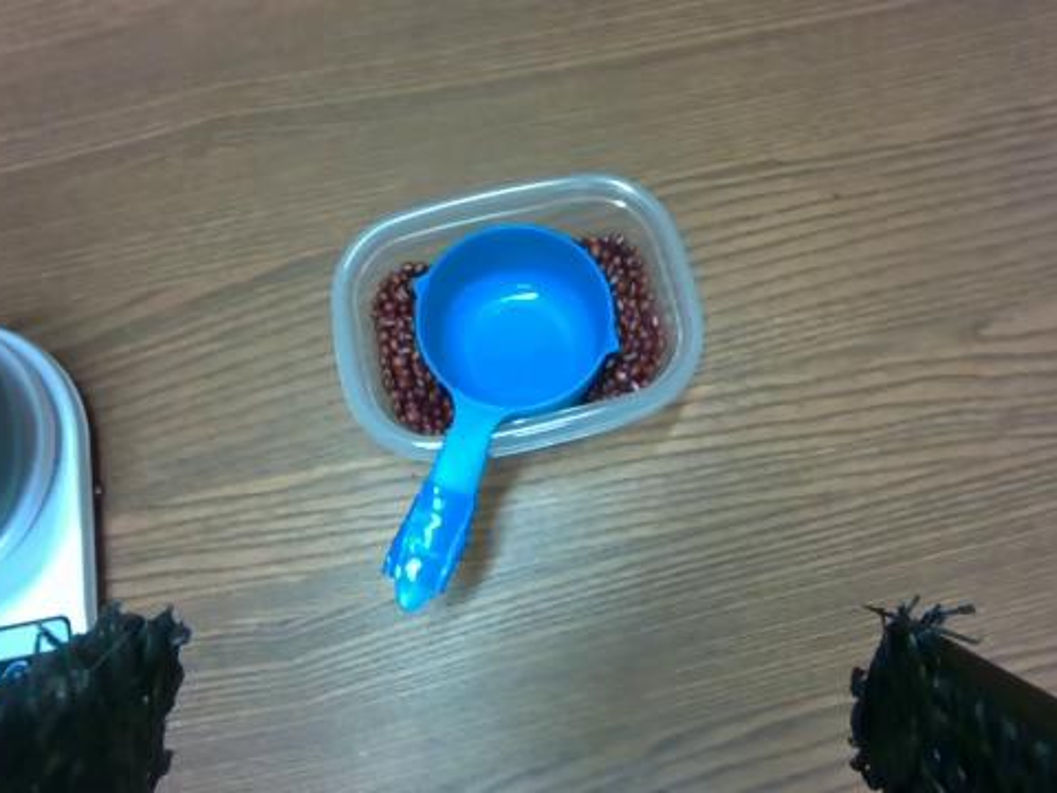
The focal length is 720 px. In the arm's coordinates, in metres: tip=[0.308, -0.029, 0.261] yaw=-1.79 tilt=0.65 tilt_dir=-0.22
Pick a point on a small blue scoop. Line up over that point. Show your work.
Small blue scoop: pixel (516, 320)
Spot straight below the gripper: (531, 584)
Gap right in the image ≈ -0.008 m
Gap up in the image ≈ 0.129 m
Image right, in the arm's axes = (cos(yaw), sin(yaw)) = (cos(-1.79), sin(-1.79)) = (-0.217, -0.976)
Image up, in the arm's axes = (-sin(yaw), cos(yaw)) = (0.976, -0.217)
Move = gap right × image right + gap up × image up = -0.008 × (-0.217, -0.976) + 0.129 × (0.976, -0.217) = (0.128, -0.020) m
New position = tip + move = (0.308, -0.029) + (0.128, -0.020) = (0.436, -0.049) m
Distance to move = √(0.128² + (-0.020)²) = 0.130 m
Lined up before moving (within 0.02 m)? 0.130 ≥ 0.02, so no
